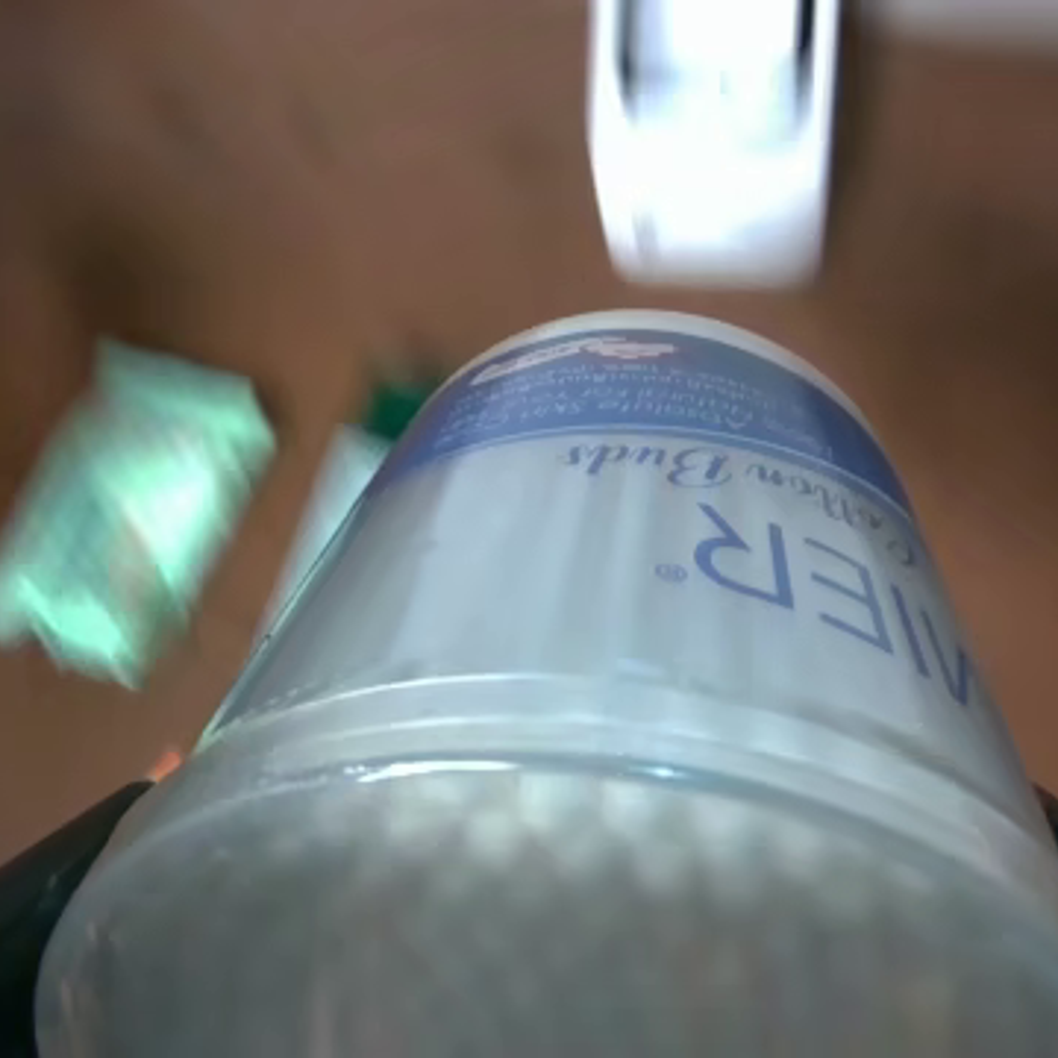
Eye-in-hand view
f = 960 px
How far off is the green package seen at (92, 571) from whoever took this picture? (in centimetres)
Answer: about 39.1 cm
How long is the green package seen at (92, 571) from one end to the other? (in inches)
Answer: about 5.3 in
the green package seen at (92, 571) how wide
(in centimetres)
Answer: about 7.9 cm
